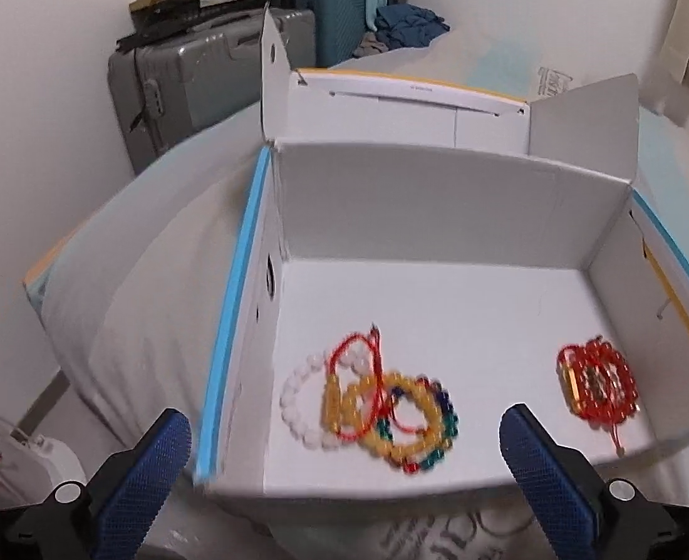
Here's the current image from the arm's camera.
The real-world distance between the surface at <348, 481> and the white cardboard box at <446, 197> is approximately 0.230 meters.
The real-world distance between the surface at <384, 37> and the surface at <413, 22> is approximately 0.109 meters.
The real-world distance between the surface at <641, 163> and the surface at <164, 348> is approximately 0.925 meters.
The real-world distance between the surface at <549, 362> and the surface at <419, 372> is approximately 0.118 meters.
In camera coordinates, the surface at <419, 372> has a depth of 0.281 meters.
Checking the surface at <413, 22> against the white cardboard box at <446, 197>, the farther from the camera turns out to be the surface at <413, 22>.
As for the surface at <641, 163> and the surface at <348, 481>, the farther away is the surface at <641, 163>.
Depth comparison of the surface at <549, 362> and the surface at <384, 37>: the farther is the surface at <384, 37>.
